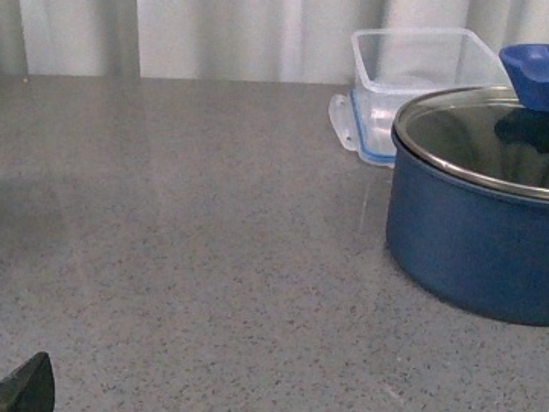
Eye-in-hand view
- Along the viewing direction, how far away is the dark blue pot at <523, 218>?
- ~32.5 centimetres
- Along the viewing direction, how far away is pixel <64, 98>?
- ~71.6 centimetres
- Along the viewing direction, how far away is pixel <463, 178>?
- ~33.6 centimetres
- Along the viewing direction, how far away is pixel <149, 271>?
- ~39.8 centimetres
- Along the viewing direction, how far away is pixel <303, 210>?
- ~47.9 centimetres
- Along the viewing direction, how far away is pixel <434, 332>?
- ~35.1 centimetres
